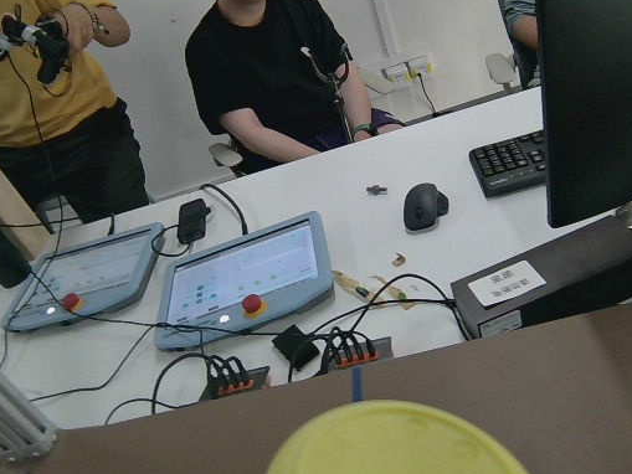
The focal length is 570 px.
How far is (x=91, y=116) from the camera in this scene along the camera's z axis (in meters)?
1.60

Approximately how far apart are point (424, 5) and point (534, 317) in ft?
6.18

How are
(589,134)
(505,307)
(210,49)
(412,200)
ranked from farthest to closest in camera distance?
(210,49)
(412,200)
(505,307)
(589,134)

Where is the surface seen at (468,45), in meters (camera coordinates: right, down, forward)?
(0.638, -0.802, 2.361)

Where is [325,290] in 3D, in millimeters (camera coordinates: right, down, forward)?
(15, 81, 864)

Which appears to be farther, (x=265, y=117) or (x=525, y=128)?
(x=265, y=117)

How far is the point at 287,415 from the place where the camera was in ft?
2.02

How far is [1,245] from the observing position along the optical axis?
1.22 meters

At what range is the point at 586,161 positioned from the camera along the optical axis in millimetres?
588

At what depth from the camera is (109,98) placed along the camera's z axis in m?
1.66

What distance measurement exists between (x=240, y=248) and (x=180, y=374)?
0.811ft

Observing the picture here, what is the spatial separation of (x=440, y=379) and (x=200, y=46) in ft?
4.22

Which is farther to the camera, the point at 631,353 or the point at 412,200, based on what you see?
the point at 412,200

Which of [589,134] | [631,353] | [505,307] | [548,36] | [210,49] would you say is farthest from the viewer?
[210,49]

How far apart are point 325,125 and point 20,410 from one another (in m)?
1.23

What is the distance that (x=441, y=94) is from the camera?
2.48 meters

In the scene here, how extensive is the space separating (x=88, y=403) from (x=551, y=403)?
68.1cm

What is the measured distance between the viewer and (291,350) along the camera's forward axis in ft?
2.68

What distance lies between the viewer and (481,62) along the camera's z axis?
2.41m

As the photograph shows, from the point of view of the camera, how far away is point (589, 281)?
666mm

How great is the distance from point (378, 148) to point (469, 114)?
0.651ft

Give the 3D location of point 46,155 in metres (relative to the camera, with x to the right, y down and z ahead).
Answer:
(-0.731, -0.222, 1.570)

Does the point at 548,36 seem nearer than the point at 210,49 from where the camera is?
Yes
